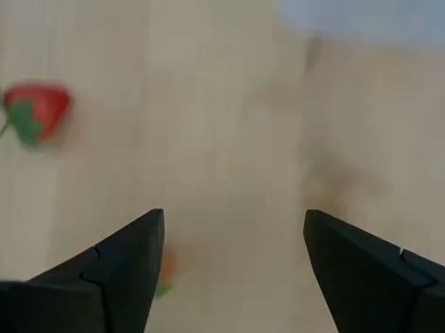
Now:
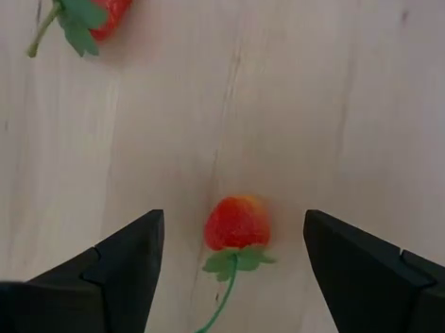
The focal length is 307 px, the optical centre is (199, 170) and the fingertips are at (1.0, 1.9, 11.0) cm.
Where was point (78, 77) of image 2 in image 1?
[27, 164]
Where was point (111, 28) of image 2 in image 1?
[50, 129]
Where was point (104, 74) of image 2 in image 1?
[46, 160]
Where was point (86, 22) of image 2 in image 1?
[31, 128]
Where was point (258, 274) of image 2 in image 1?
[167, 302]
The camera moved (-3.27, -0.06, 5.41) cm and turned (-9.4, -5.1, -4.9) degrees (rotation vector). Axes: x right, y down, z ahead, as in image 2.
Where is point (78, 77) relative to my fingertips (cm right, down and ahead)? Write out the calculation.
Match in image 1: (27, 164)
Lens distortion: small
Corrected for the turn = (27, 164) rotated by (9.4, 5.1, 4.9) degrees = (61, 101)
Parallax in y = 101 - 77 = 24 px
Pixels from centre = 101 - 170 = -69 px
Depth = (focal length * move down - pixels from centre * move ahead) / parallax = (307 * (-0.06) - (-69) * 5.41) / 24 = (-18.42 - (-373.29)) / 24 = 354.87 / 24 = 14.8 cm
Right of the camera = (x - centre x) * depth / focal length = (78 - 199) * 14.8 / 307 = -5.8 cm
Down from the camera = (y - centre y) * depth / focal length = (77 - 170) * 14.8 / 307 = -4.5 cm
From the fingertips = (right, down, depth) - fingertips = (-5.8, -4.5, 14.8) - (1.0, 1.9, 11.0) = (-6.8, -6.4, 3.8) cm
If I closed now, would that point be between the fingertips? no
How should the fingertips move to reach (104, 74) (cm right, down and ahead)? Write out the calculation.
Match in image 1: (46, 160)
Lens distortion: small
Corrected for the turn = (46, 160) rotated by (9.4, 5.1, 4.9) degrees = (79, 98)
Parallax in x = 79 - 104 = -25 px
Pixels from centre = 79 - 199 = -120 px
Depth = (focal length * move right - pixels from centre * move ahead) / parallax = (307 * (-3.27) - (-120) * 5.41) / (-25) = (-1003.89 - (-649.2)) / (-25) = -354.69 / (-25) = 14.2 cm
Right of the camera = (x - centre x) * depth / focal length = (104 - 199) * 14.2 / 307 = -4.4 cm
Down from the camera = (y - centre y) * depth / focal length = (74 - 170) * 14.2 / 307 = -4.4 cm
From the fingertips = (right, down, depth) - fingertips = (-4.4, -4.4, 14.2) - (1.0, 1.9, 11.0) = (-5.4, -6.3, 3.2) cm
If I closed now, would that point be between the fingertips? no
